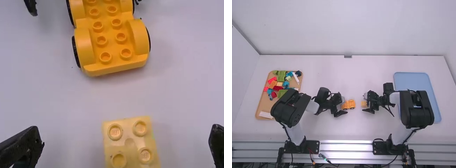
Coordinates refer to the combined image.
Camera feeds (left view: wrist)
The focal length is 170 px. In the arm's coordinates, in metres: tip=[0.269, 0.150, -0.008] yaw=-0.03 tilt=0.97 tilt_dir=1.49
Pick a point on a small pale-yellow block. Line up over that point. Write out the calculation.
Small pale-yellow block: pixel (131, 148)
Going straight down, the gripper lands at: (124, 138)
Offset right in the image ~ 0.004 m
Offset up in the image ~ -0.006 m
Image right, in the arm's axes = (cos(yaw), sin(yaw)) = (cos(-0.03), sin(-0.03)) = (1.000, -0.030)
Image up, in the arm's axes = (-sin(yaw), cos(yaw)) = (0.030, 1.000)
Move = offset right * image right + offset up * image up = 0.004 * (1.000, -0.030) + (-0.006) * (0.030, 1.000) = (0.004, -0.006) m
New position = tip + move = (0.269, 0.150) + (0.004, -0.006) = (0.273, 0.144) m
Length of the move = sqrt(0.004**2 + (-0.006)**2) = 0.007 m
Lined up to begin with (within 0.02 m)? 0.007 < 0.02, so yes
